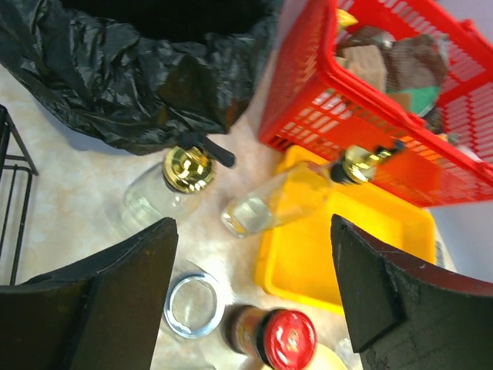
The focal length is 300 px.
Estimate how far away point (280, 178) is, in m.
0.357
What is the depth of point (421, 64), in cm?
50.8
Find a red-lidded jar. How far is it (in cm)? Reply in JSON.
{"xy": [280, 337], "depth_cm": 32.3}
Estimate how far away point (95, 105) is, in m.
0.189
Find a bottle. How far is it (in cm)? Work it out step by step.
Position in the image: (296, 192)
Edge pixels: (301, 162), (324, 202)
Span in pixels = √((324 - 301)² + (202 - 162)²) = 46 px
Physical span ≈ 5.1 cm
Distance from the camera = focal length · physical span / span in pixels = 300 · 5.1 / 46 = 33.3 cm
